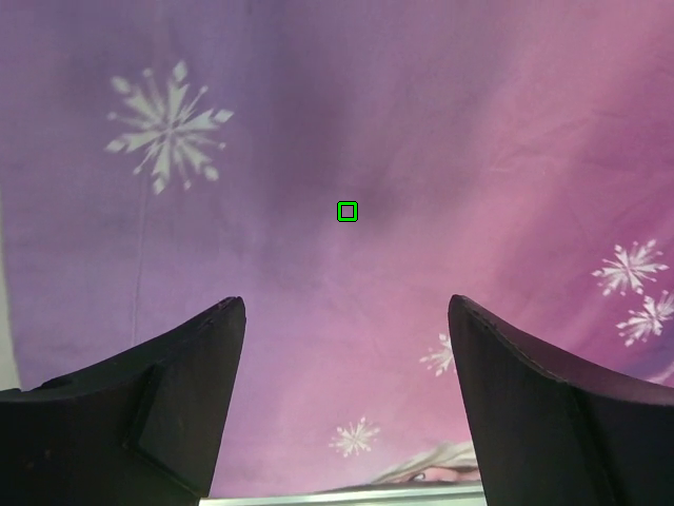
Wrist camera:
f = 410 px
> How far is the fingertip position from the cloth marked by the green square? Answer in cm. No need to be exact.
approximately 4 cm
